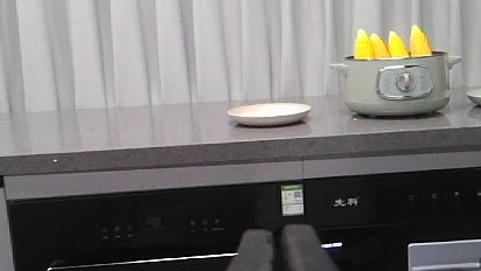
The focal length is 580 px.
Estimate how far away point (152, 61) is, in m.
1.77
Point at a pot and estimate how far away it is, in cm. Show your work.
Pixel: (411, 84)
Edges: (345, 88), (448, 81)
Span in the image = √((448 − 345)² + (88 − 81)²) = 103 px
True span ≈ 22.7 cm
Distance = focal length × true span ÷ span in the image = 580 × 22.7 ÷ 103 = 127.8 cm
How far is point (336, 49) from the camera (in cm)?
175.2
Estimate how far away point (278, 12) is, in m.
1.73
